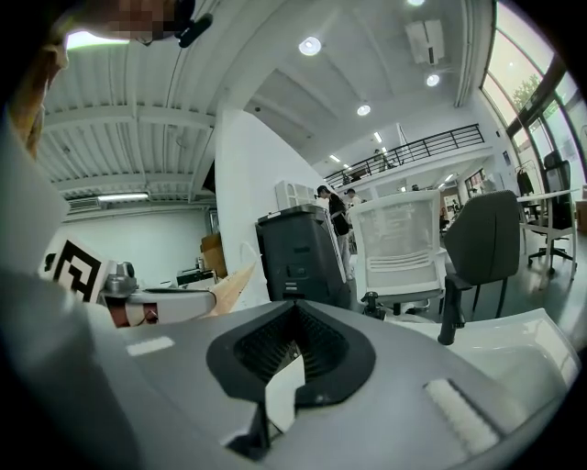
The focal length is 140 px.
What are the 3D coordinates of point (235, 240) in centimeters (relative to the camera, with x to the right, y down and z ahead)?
(-47.1, 6.7, 102.1)

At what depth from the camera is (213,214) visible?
2551 millimetres

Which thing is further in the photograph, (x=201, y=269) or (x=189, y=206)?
(x=189, y=206)

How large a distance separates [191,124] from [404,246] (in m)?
2.347

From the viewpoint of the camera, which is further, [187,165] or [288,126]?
[288,126]

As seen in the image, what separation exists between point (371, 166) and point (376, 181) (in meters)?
0.738

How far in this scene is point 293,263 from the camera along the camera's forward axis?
102.2 centimetres

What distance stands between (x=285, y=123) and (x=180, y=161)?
169.71 inches

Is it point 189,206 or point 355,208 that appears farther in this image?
point 189,206

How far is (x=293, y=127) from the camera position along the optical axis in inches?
190.03

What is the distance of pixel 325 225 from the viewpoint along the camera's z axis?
1098mm

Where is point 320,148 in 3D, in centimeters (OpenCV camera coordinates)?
(107.9, -366.7, 542.5)

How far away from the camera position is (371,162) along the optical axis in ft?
15.083

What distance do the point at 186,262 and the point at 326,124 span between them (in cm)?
694.1

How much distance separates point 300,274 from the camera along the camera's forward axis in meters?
0.994

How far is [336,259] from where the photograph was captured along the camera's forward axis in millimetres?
1151

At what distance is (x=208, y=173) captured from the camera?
2.489 metres

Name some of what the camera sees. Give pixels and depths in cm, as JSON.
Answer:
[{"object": "packet", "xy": [229, 283], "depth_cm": 17.2}]
